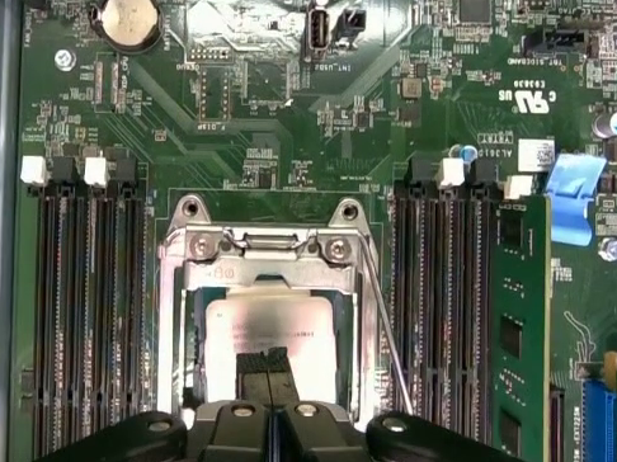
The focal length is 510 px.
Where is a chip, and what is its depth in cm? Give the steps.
Location: (472, 3)
Edges: (458, 7), (490, 7)
Apparent size = 490 - 458 = 32 px
Actual size ≈ 1.1 cm
Distance from the camera = focal length · actual size / apparent size = 510 · 1.1 / 32 = 17.5 cm
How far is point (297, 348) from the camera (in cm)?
16.7
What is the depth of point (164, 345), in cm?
17.4
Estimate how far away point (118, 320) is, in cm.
17.6
